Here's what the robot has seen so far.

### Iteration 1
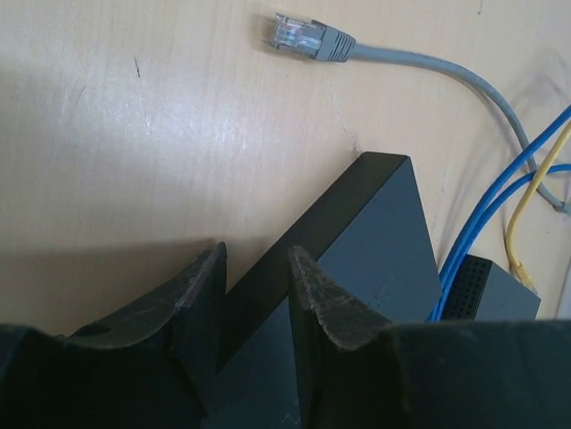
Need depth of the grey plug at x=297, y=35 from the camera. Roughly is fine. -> I'd estimate 0.14m.
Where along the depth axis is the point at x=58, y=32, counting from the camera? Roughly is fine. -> The camera is 0.10m from the point at x=58, y=32.
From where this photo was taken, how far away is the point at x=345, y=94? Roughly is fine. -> That's 0.18m.

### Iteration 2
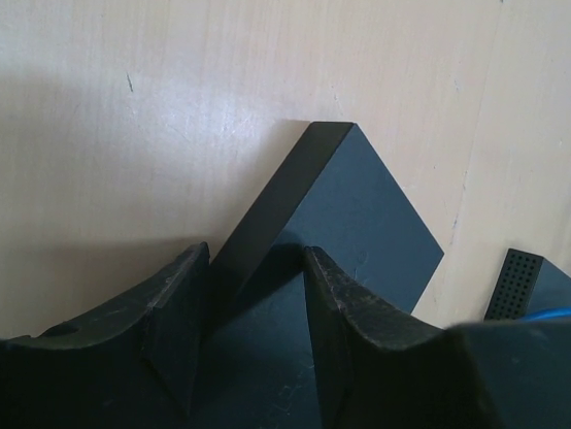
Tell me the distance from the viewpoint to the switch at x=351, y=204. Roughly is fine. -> Looks like 0.16m.

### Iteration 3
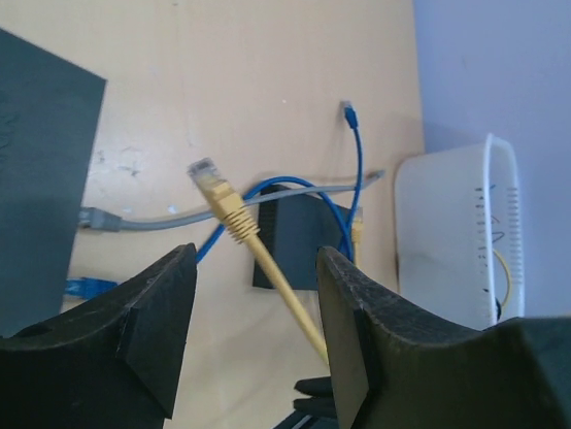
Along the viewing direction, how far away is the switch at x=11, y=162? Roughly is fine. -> Roughly 0.20m.

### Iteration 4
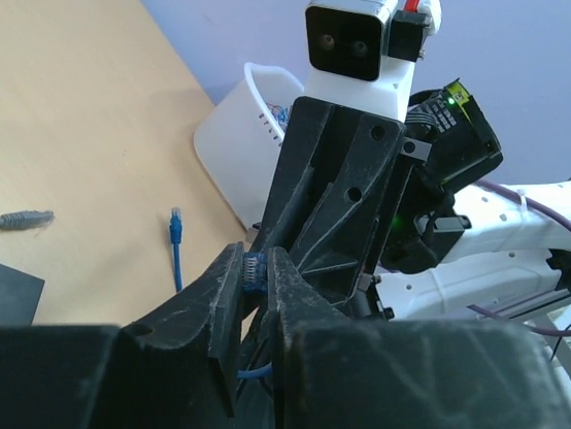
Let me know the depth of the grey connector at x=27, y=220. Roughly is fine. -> It's about 0.33m away.
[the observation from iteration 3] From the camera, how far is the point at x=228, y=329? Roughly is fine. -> The point at x=228, y=329 sits about 0.36m away.
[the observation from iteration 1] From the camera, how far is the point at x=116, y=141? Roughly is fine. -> About 0.12m.
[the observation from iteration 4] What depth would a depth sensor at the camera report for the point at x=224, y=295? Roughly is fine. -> Roughly 0.10m.
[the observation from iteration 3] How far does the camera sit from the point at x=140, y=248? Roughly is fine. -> It's roughly 0.29m from the lens.
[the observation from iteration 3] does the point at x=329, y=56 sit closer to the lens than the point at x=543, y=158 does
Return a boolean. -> true
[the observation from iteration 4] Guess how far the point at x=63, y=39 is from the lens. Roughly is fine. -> Estimated at 0.50m.
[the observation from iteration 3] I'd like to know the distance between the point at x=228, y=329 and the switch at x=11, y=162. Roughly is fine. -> 0.22m or so.
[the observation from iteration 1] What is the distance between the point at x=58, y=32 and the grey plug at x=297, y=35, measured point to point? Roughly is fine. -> approx 0.08m
